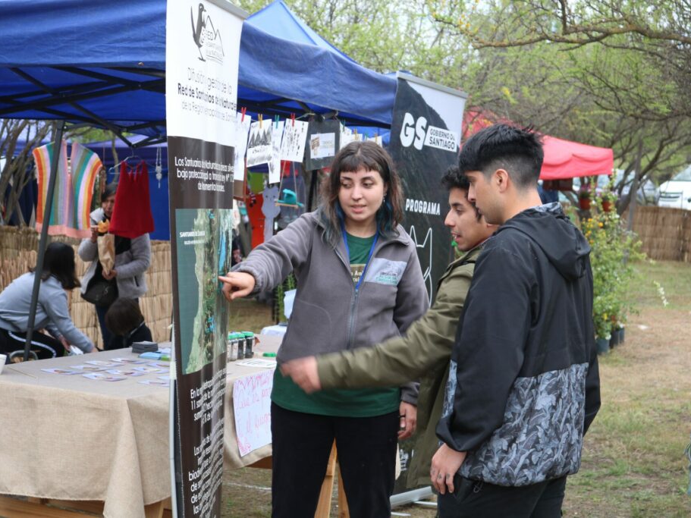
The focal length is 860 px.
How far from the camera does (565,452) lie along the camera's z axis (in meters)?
2.30

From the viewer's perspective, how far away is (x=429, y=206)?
5196mm

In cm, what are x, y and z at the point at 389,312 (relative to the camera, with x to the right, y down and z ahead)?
(16, 20, 316)

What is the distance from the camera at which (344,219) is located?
319 cm

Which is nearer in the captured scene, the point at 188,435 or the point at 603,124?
the point at 188,435

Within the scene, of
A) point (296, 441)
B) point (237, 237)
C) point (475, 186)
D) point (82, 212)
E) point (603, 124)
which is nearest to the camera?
point (475, 186)

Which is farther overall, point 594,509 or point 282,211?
point 282,211

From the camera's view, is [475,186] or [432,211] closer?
[475,186]

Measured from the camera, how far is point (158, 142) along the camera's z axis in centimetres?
760

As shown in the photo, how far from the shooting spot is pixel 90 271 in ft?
23.0

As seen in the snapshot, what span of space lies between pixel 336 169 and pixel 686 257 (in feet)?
70.5

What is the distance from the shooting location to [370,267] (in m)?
3.12

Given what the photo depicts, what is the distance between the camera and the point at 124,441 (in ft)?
10.9

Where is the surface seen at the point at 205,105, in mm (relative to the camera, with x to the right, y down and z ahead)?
(-450, -494, 2744)

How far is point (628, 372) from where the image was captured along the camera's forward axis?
9.18 m

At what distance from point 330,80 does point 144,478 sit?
239cm

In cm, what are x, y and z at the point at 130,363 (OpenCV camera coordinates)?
(-105, 51, 417)

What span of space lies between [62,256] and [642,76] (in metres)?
7.37

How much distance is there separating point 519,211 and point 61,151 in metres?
4.41

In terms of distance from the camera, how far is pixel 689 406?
25.4 ft

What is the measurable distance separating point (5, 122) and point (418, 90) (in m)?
6.50

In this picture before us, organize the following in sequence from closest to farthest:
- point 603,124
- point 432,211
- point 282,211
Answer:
point 432,211 → point 282,211 → point 603,124

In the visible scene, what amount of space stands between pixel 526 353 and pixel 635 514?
11.6 feet
